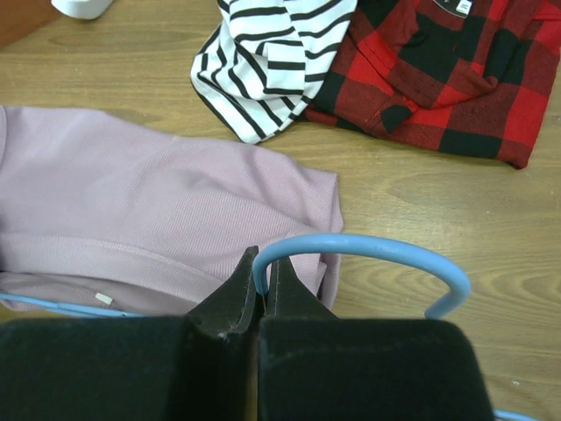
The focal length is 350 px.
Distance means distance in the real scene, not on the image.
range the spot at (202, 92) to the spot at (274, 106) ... 7 cm
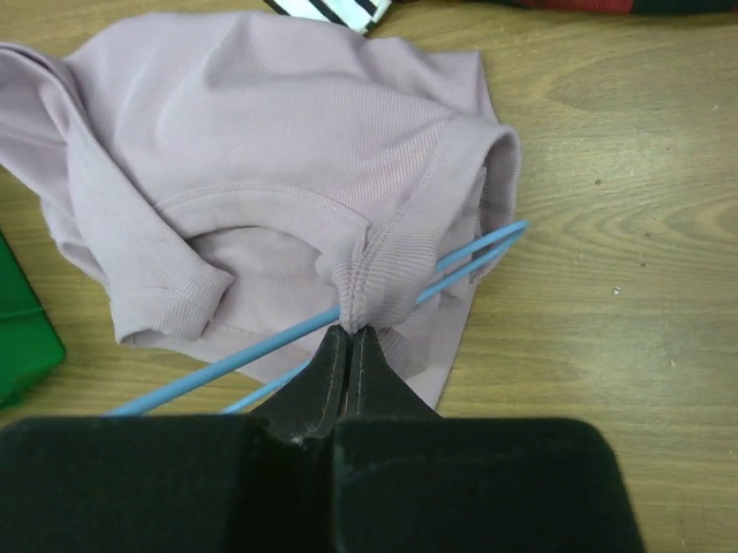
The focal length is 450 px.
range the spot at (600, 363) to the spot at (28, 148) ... 34 cm
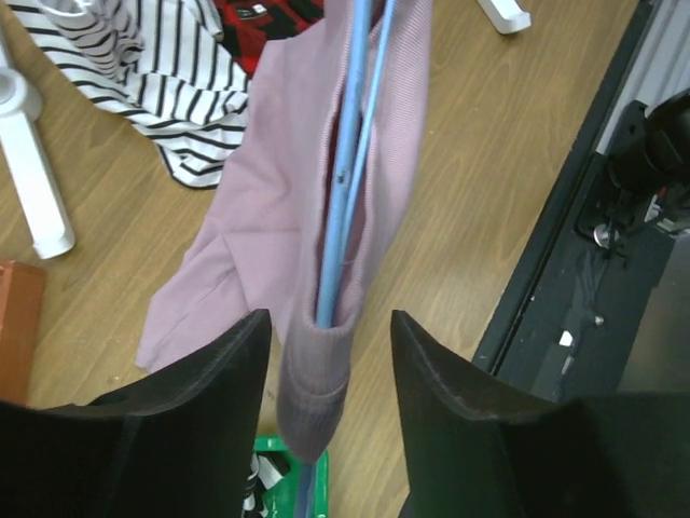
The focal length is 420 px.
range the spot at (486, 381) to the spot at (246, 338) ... 6 cm
